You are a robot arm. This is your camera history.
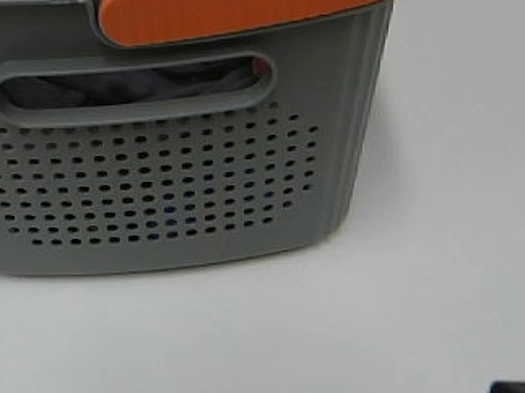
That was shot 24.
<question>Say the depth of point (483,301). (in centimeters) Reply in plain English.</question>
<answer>The camera is 43.8 cm from point (483,301).</answer>
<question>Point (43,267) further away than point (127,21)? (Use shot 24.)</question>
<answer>yep</answer>
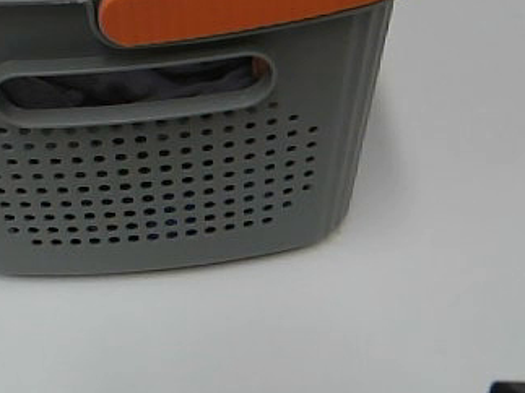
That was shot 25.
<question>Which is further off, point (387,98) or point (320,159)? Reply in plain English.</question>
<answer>It's point (387,98).</answer>
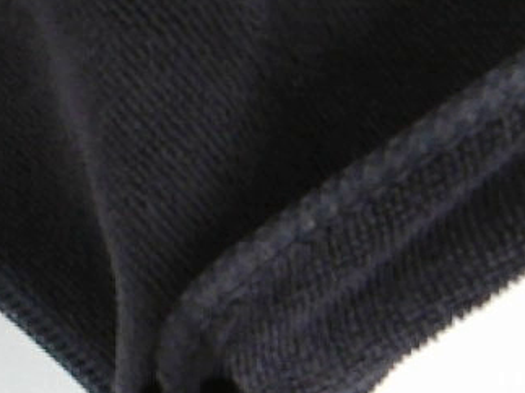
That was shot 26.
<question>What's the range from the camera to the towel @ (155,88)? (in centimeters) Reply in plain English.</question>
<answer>It's roughly 12.0 cm from the lens.</answer>
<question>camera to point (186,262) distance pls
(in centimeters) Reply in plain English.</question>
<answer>Approximately 11.7 cm.</answer>
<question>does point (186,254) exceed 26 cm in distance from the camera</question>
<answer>nope</answer>
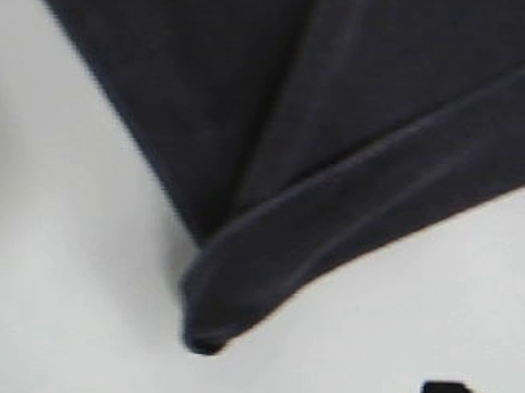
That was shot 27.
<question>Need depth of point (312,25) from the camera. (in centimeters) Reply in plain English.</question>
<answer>I'd estimate 36.9 cm.</answer>
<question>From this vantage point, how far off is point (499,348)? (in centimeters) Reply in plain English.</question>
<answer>Estimated at 38.5 cm.</answer>
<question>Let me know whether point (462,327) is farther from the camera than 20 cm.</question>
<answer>yep</answer>
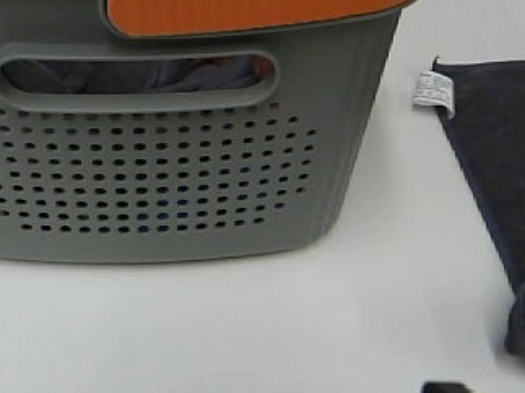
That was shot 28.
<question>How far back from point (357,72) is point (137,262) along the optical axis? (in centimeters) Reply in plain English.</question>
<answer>My estimate is 7.4 cm.</answer>
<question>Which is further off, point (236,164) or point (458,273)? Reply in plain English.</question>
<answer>Point (458,273) sits farther back.</answer>
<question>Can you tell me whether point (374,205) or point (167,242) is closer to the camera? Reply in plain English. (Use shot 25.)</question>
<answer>Point (167,242) is closer.</answer>
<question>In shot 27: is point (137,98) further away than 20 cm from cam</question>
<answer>yep</answer>
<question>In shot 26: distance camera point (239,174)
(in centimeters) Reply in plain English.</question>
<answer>Approximately 12.2 cm.</answer>
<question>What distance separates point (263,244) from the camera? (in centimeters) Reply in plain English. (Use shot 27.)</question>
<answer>Approximately 35.2 cm.</answer>
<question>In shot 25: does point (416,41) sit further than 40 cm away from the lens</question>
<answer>yep</answer>
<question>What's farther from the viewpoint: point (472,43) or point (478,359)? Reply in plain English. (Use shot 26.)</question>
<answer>The more distant is point (478,359).</answer>
